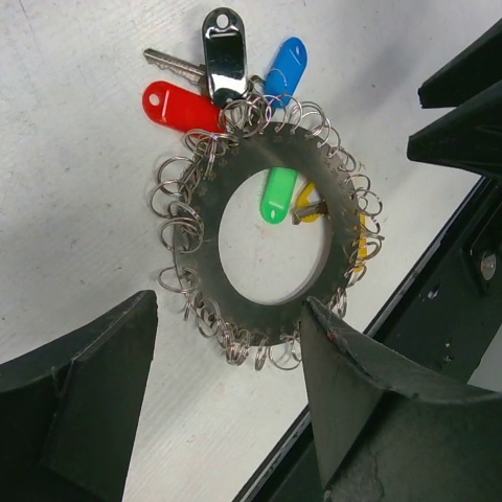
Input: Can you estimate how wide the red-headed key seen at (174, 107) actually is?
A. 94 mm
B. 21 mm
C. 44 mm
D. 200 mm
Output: B
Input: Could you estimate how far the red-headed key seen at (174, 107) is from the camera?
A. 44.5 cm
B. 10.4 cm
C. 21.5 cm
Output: C
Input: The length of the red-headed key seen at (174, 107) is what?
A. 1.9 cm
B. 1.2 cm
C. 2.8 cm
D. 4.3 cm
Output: D
